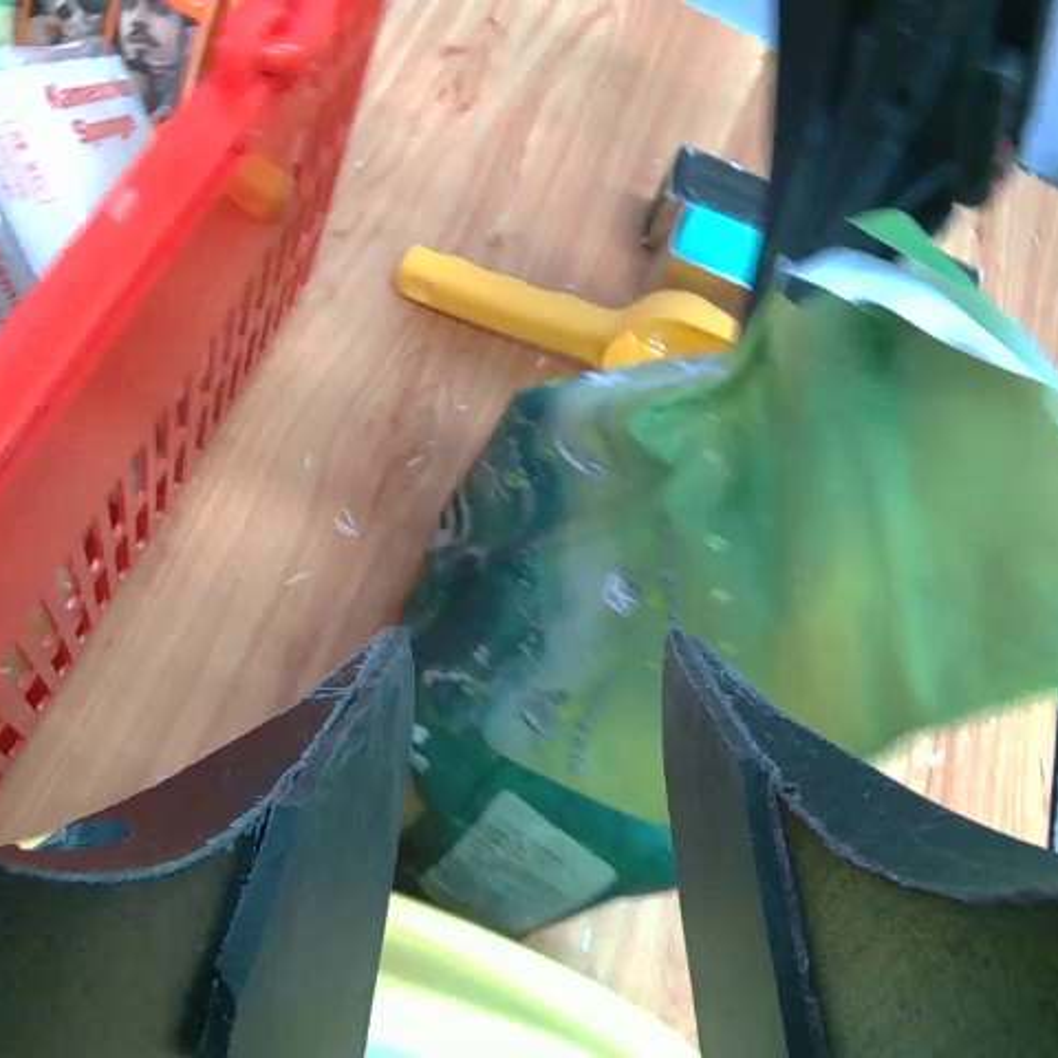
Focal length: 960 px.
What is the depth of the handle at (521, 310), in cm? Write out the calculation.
Real size: about 11.1 cm
Edges: (400, 270), (612, 340)
Apparent size = sqrt((612 - 400)^2 + (340 - 270)^2) = 223 px
Depth = focal length * real size / apparent size = 960 * 11.1 / 223 = 47.8 cm
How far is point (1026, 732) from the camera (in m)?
0.489
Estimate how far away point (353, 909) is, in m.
0.103
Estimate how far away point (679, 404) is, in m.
0.259
